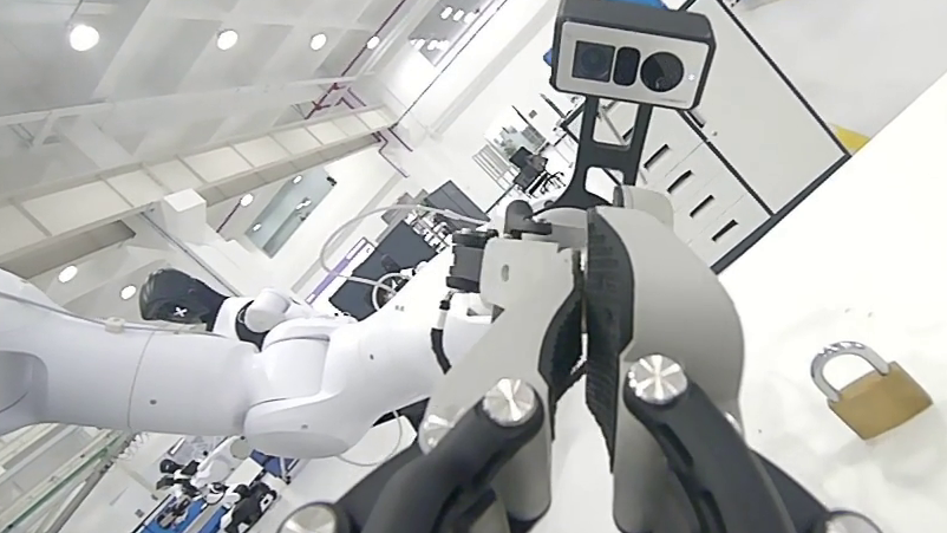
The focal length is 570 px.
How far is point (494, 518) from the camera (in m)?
0.08
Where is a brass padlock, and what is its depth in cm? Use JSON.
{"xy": [885, 398], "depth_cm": 30.4}
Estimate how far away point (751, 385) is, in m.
0.44
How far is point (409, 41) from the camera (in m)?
6.20
